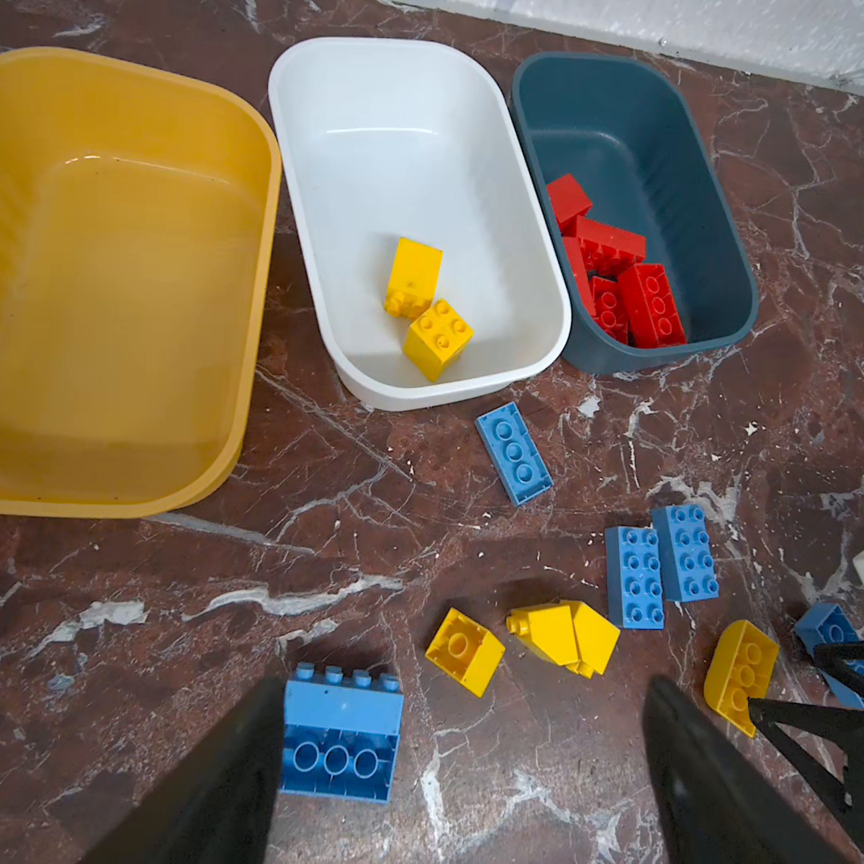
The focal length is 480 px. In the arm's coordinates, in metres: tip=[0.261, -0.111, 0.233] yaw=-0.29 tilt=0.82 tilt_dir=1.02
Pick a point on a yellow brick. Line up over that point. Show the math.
Yellow brick: pixel (439, 334)
Where the gripper would land: (363, 637)
Offset right in the image ≈ 0.037 m
Offset up in the image ≈ 0.177 m
Image right, in the arm's axes = (cos(yaw), sin(yaw)) = (cos(-0.29), sin(-0.29)) = (0.958, -0.286)
Image up, in the arm's axes = (-sin(yaw), cos(yaw)) = (0.286, 0.958)
Move = offset right × image right + offset up × image up = 0.037 × (0.958, -0.286) + 0.177 × (0.286, 0.958) = (0.086, 0.159) m
Target = tip + move = (0.261, -0.111) + (0.086, 0.159) = (0.347, 0.048) m
Length of the move = √(0.086² + 0.159²) = 0.181 m
Already lined up (within 0.02 m)? 0.181 ≥ 0.02, so no
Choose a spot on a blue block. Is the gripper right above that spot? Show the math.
Blue block: pixel (501, 427)
Where the gripper would land: (363, 637)
Offset right in the image ≈ 0.091 m
Offset up in the image ≈ 0.132 m
Image right, in the arm's axes = (cos(yaw), sin(yaw)) = (cos(-0.29), sin(-0.29)) = (0.958, -0.286)
Image up, in the arm's axes = (-sin(yaw), cos(yaw)) = (0.286, 0.958)
Move = offset right × image right + offset up × image up = 0.091 × (0.958, -0.286) + 0.132 × (0.286, 0.958) = (0.125, 0.100) m
Target = tip + move = (0.261, -0.111) + (0.125, 0.100) = (0.386, -0.011) m
Length of the move = √(0.125² + 0.100²) = 0.160 m
Lined up (within 0.02 m)? 0.160 ≥ 0.02, so no
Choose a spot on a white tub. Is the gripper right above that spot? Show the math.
White tub: pixel (391, 115)
Where the gripper would land: (363, 637)
Offset right in the image ≈ 0.000 m
Offset up in the image ≈ 0.361 m
Image right, in the arm's axes = (cos(yaw), sin(yaw)) = (cos(-0.29), sin(-0.29)) = (0.958, -0.286)
Image up, in the arm's axes = (-sin(yaw), cos(yaw)) = (0.286, 0.958)
Move = offset right × image right + offset up × image up = 0.000 × (0.958, -0.286) + 0.361 × (0.286, 0.958) = (0.103, 0.346) m
Target = tip + move = (0.261, -0.111) + (0.103, 0.346) = (0.364, 0.235) m
Length of the move = √(0.103² + 0.346²) = 0.361 m
Lined up (within 0.02 m)? 0.361 ≥ 0.02, so no
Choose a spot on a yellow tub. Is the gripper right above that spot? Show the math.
Yellow tub: pixel (50, 367)
Where the gripper would land: (363, 637)
Offset right in the image ≈ -0.192 m
Offset up in the image ≈ 0.145 m
Image right, in the arm's axes = (cos(yaw), sin(yaw)) = (cos(-0.29), sin(-0.29)) = (0.958, -0.286)
Image up, in the arm's axes = (-sin(yaw), cos(yaw)) = (0.286, 0.958)
Move = offset right × image right + offset up × image up = -0.192 × (0.958, -0.286) + 0.145 × (0.286, 0.958) = (-0.142, 0.194) m
Target = tip + move = (0.261, -0.111) + (-0.142, 0.194) = (0.119, 0.083) m
Length of the move = √((-0.142)² + 0.194²) = 0.240 m
Lined up (within 0.02 m)? 0.240 ≥ 0.02, so no
